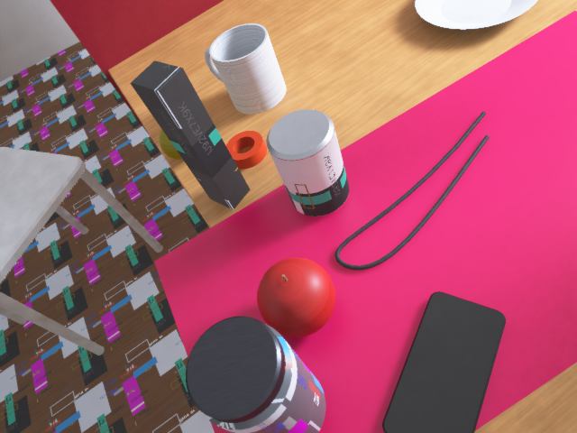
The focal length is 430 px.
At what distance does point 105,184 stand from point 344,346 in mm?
1655

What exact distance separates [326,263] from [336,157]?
118 millimetres

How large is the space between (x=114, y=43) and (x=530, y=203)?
79.5 cm

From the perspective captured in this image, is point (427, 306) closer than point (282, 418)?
No

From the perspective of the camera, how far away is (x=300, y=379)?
0.32 metres

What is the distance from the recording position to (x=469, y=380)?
1.197 ft

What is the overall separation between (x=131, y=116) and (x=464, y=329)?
6.553ft

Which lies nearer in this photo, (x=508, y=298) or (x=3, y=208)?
(x=508, y=298)

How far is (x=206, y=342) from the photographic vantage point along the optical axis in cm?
30.5

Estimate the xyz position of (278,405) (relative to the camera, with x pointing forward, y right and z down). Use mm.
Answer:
(285, -7, 126)

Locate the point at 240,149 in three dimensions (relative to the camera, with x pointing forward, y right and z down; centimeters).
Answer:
(62.2, -7.0, -9.8)

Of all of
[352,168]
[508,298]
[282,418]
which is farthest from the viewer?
[352,168]

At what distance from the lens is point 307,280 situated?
0.39 m

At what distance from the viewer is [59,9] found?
768 mm

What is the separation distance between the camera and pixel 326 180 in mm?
466

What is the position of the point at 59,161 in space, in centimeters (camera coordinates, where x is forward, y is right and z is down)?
(119.3, -63.9, -15.2)

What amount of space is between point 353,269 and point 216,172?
0.20 meters

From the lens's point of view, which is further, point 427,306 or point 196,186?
point 196,186

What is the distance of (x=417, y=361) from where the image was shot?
1.262ft

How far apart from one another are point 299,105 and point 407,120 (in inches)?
6.51

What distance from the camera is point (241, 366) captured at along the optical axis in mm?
287

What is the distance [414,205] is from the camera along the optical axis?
48.9cm

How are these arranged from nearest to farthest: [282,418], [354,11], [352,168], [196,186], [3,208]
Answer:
[282,418]
[352,168]
[196,186]
[354,11]
[3,208]
